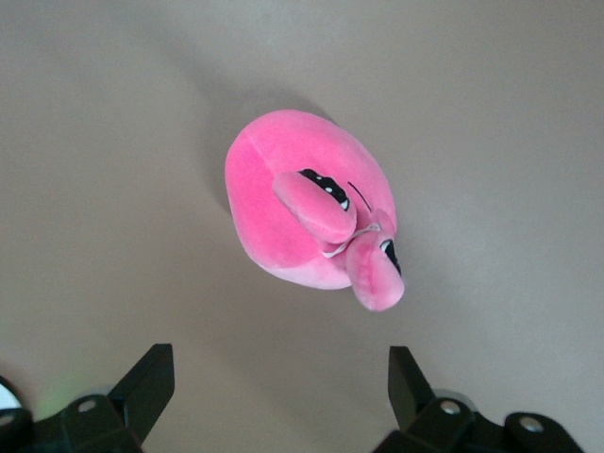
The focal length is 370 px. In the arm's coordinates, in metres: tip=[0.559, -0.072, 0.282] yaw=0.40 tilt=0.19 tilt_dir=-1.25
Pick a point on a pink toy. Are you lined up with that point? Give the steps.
Pink toy: pixel (290, 233)
Going straight down, the gripper lands at: (299, 216)
Offset right in the picture ≈ -0.004 m
Offset up in the picture ≈ 0.018 m (measured parallel to the ground, though from here the point appears below the landing spot)
Picture right, in the arm's axes = (cos(yaw), sin(yaw)) = (cos(0.40), sin(0.40)) = (0.921, 0.389)
Picture up, in the arm's axes = (-sin(yaw), cos(yaw)) = (-0.389, 0.921)
Move = offset right · picture right + offset up · picture up = -0.004 · (0.921, 0.389) + 0.018 · (-0.389, 0.921) = (-0.011, 0.015) m
Goal = tip + move = (0.559, -0.072) + (-0.011, 0.015) = (0.548, -0.057) m
Distance to move = √((-0.011)² + 0.015²) = 0.019 m
Lined up (within 0.02 m)? 0.019 < 0.02, so yes
